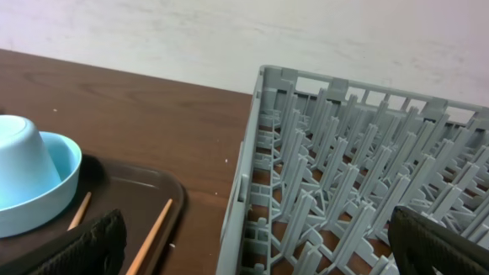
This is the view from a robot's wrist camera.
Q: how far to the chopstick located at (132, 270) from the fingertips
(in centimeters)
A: Distance is 19.1 centimeters.
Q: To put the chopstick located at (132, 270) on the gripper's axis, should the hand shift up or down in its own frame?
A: The gripper should go down.
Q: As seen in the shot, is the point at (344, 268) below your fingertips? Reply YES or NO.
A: YES.
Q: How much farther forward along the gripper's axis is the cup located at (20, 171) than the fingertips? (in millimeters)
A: 125 millimeters along the approach axis.
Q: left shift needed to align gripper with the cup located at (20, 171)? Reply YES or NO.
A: YES
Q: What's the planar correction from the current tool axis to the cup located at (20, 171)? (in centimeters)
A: Move 20.0 centimeters left and 5.7 centimeters down.
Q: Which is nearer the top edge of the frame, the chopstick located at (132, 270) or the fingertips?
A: The fingertips are nearer the top of the frame than the chopstick located at (132, 270).
